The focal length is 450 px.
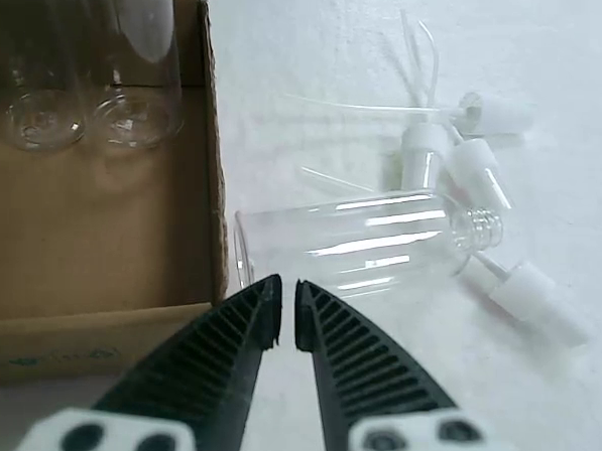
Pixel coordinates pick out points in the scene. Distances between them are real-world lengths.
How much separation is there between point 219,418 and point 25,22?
0.193 m

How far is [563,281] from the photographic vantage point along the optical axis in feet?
0.720

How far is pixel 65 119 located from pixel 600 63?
34.1 cm

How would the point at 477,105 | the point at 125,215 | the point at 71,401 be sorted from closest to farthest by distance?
the point at 71,401, the point at 125,215, the point at 477,105

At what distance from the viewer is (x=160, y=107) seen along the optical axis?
0.237 meters

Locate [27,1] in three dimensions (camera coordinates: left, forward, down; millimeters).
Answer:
(111, 186, -91)

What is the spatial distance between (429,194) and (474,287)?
5.1cm

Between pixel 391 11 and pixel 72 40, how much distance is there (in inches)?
7.94

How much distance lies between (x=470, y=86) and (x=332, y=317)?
0.723 ft

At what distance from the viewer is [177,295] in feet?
0.625

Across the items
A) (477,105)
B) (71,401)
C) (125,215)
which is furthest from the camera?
(477,105)

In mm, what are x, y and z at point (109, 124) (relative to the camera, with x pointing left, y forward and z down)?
(95, 227, -50)

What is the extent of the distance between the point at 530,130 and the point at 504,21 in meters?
0.102

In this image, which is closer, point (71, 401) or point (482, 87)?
point (71, 401)

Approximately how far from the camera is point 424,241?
0.719 feet

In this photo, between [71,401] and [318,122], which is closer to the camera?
[71,401]

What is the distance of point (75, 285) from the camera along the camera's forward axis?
18.7 cm

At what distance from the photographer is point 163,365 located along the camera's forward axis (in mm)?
96

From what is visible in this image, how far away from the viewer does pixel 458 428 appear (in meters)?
0.076

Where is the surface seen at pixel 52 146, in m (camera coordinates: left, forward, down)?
(0.116, 0.216, -0.037)

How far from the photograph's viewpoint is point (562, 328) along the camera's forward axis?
0.640 ft

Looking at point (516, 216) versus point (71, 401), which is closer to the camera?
point (71, 401)

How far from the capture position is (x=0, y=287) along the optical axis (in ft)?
0.595
